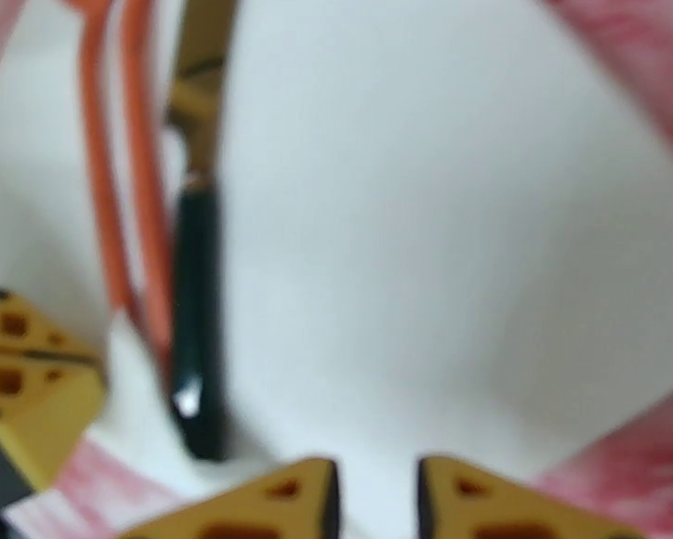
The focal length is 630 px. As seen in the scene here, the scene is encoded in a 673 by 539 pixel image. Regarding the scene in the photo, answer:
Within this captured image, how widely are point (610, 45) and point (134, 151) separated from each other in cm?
11.3

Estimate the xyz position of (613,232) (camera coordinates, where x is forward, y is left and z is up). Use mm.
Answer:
(96, -46, 5)

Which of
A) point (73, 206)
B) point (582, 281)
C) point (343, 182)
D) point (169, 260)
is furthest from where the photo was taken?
point (73, 206)

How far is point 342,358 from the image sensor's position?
0.433 ft

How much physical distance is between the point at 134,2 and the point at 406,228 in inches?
3.57

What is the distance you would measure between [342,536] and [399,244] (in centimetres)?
7.8

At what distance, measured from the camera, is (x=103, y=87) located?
15.7cm

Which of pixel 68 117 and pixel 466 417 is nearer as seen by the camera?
pixel 466 417

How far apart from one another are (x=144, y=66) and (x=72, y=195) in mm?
54

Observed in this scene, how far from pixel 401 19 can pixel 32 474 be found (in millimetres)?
150

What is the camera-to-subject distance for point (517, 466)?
0.115 metres

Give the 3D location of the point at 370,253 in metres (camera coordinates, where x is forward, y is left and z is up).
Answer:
(0.123, -0.007, 0.003)

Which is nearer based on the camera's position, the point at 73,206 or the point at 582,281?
the point at 582,281

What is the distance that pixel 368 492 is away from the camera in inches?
5.41

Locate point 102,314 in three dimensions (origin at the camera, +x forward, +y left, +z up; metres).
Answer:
(0.179, 0.071, -0.015)

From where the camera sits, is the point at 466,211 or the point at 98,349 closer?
the point at 466,211

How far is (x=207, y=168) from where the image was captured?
5.45 inches

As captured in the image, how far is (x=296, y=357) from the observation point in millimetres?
139

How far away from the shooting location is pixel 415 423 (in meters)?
0.126

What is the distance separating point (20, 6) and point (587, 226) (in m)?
0.197

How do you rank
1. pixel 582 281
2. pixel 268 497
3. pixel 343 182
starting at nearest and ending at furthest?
pixel 268 497 → pixel 582 281 → pixel 343 182

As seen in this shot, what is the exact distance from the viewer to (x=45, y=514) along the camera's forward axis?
0.860 ft

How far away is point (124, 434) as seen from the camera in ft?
0.597
